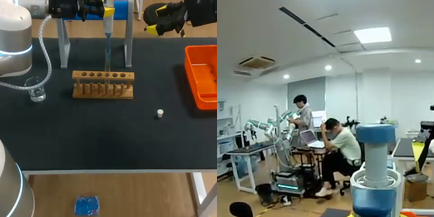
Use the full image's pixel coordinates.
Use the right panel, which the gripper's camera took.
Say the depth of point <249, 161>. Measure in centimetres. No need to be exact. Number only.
276
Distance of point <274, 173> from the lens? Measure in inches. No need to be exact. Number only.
121
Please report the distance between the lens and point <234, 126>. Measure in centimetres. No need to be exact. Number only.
454
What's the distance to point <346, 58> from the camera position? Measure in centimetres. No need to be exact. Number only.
410
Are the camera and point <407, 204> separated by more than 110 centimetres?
Yes
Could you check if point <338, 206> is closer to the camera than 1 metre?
No
